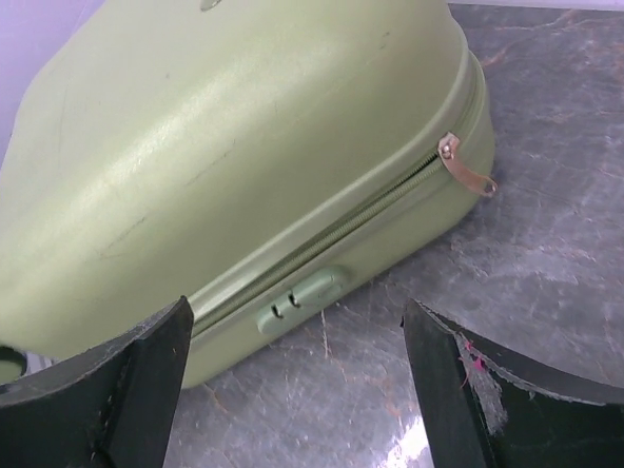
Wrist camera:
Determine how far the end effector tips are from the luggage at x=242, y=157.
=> 108 millimeters
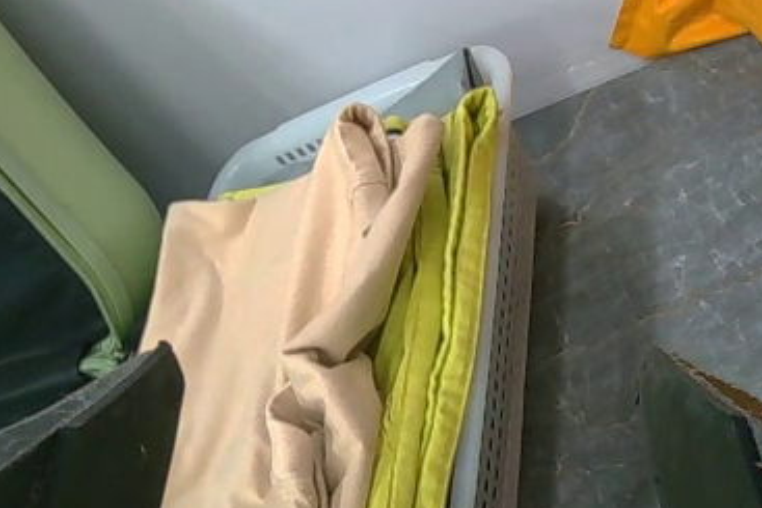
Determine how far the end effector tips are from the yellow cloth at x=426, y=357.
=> 227 millimeters
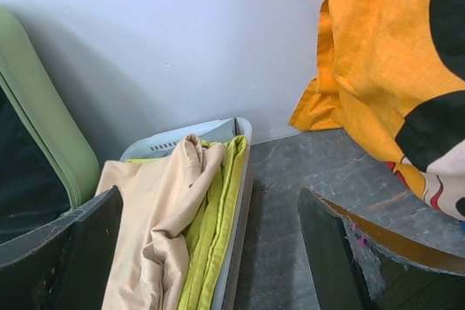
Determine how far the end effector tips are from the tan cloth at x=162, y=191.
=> 315 millimeters
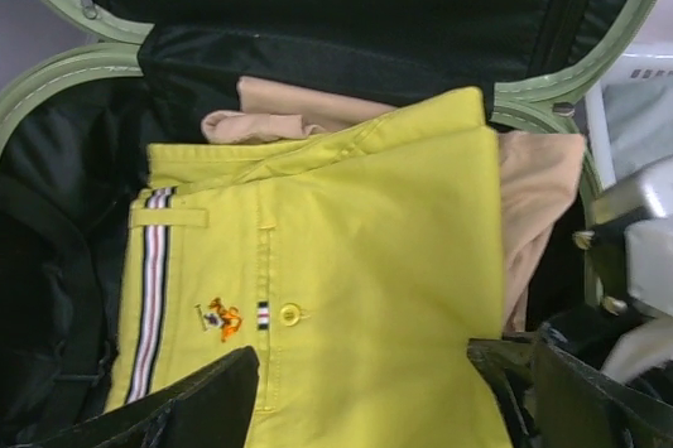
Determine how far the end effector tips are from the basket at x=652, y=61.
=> 386 millimeters
